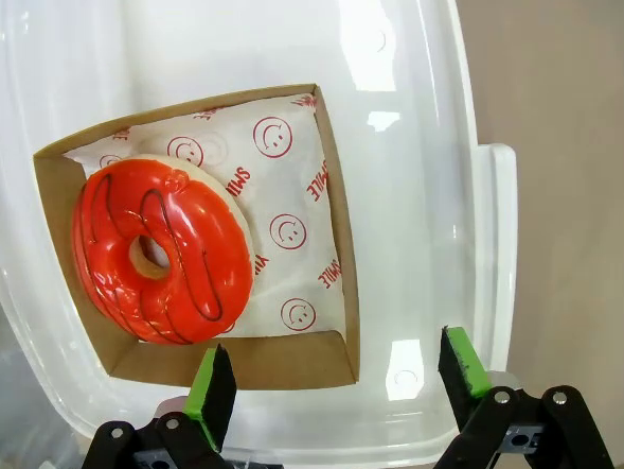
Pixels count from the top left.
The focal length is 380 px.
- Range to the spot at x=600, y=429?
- 21.3 centimetres or so.
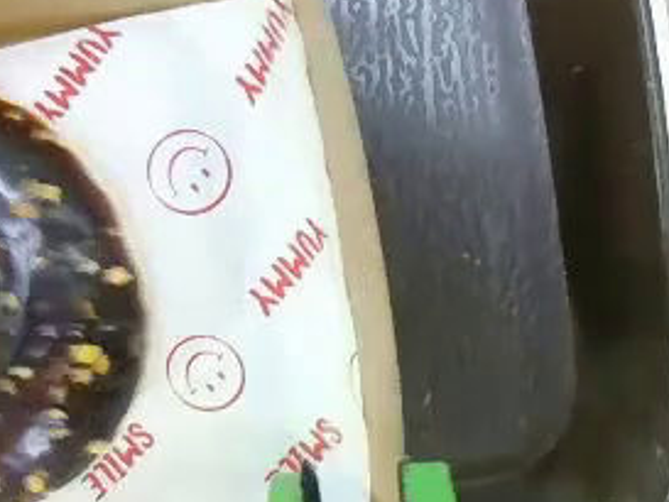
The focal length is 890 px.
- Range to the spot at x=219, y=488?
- 16.4 centimetres or so.
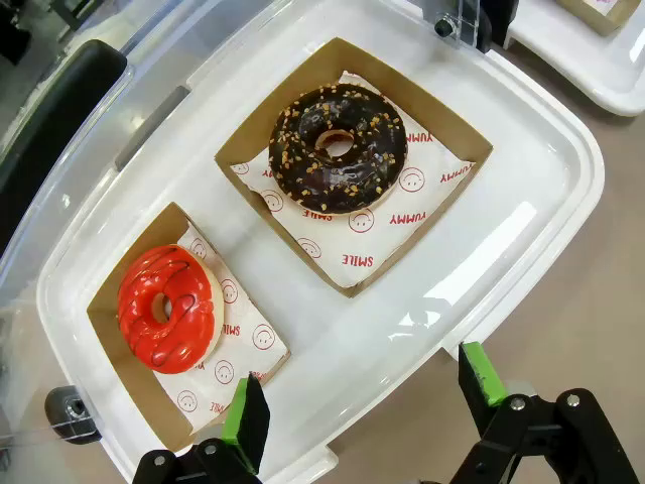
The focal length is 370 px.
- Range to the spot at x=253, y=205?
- 24.3 centimetres or so.
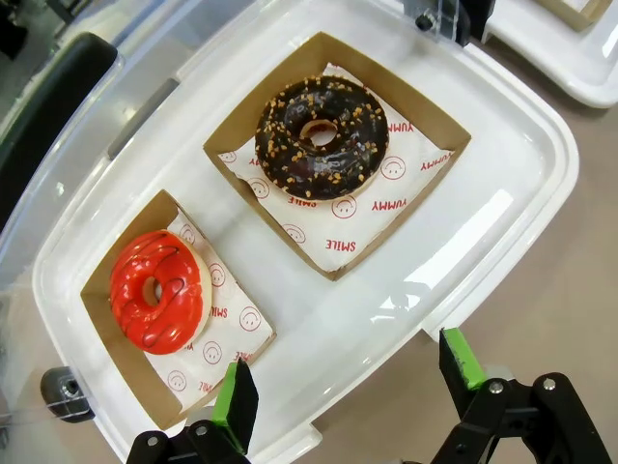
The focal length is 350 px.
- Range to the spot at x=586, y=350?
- 19.6 centimetres or so.
